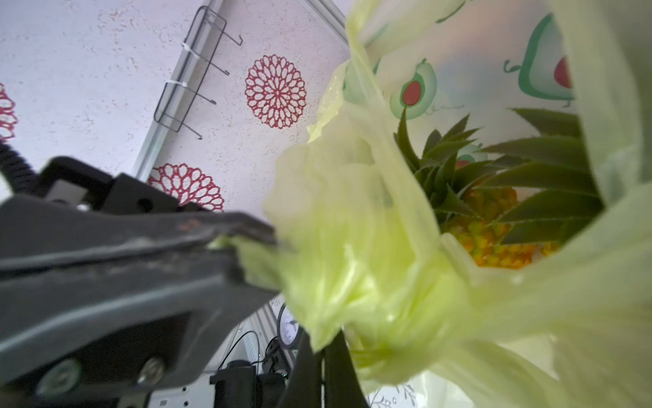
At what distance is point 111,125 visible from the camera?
467 millimetres

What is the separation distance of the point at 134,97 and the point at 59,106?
0.117 m

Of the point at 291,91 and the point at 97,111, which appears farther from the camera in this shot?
the point at 291,91

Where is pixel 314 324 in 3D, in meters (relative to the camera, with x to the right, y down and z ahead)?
(-0.003, 0.035, 0.069)

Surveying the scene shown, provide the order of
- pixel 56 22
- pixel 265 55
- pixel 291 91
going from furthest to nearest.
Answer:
1. pixel 291 91
2. pixel 265 55
3. pixel 56 22

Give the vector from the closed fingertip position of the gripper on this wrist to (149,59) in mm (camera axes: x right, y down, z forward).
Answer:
(-360, -321, 376)

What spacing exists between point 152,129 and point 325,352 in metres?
0.572

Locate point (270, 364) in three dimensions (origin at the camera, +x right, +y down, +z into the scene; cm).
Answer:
(-11.2, 32.2, 47.9)

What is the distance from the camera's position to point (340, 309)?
70 millimetres

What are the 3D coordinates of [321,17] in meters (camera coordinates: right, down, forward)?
(-0.005, -0.459, 0.616)

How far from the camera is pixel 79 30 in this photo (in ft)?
1.360

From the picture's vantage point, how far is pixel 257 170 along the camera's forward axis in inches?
25.22

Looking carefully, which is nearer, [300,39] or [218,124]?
[218,124]

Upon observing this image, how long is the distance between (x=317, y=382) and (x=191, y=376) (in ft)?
0.162

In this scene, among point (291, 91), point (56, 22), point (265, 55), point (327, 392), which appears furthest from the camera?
point (291, 91)

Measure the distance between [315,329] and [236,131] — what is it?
0.599 m

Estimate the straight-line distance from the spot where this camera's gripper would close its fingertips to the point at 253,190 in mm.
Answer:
593

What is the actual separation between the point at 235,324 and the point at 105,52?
611 millimetres

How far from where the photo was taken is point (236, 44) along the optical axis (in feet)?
1.772

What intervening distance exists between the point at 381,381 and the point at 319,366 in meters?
0.029

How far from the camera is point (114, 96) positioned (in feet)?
1.504

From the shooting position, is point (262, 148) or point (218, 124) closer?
point (218, 124)

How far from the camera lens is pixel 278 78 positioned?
607mm

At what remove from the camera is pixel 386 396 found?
1.020ft

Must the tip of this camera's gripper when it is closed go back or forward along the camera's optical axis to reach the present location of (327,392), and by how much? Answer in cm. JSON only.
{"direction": "back", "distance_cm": 3.4}

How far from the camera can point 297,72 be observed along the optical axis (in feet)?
2.061
